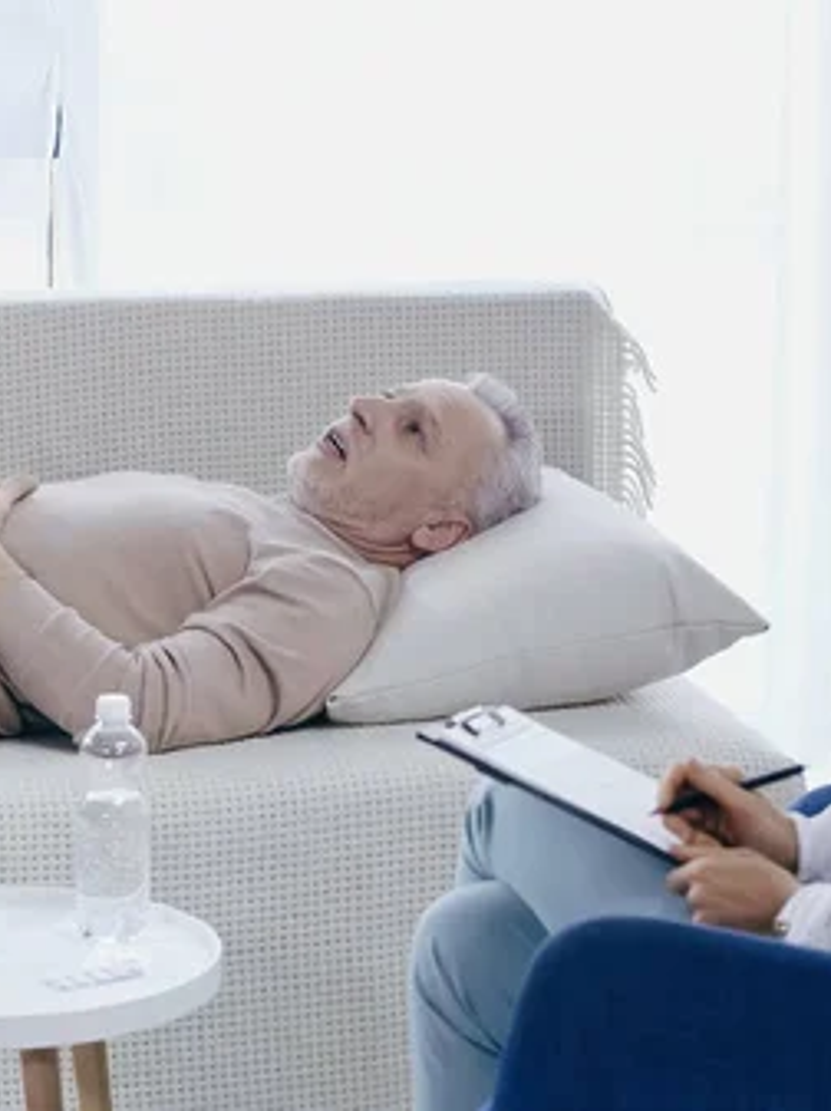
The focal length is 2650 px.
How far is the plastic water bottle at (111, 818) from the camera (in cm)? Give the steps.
Edge pixels: (113, 692), (111, 945)
Physical size ≈ 20.4 cm
Size in pixels = √((113 - 111)² + (945 - 692)²) = 253 px
Distance = focal length × physical size / size in pixels = 2650 × 20.4 / 253 = 213.7 cm
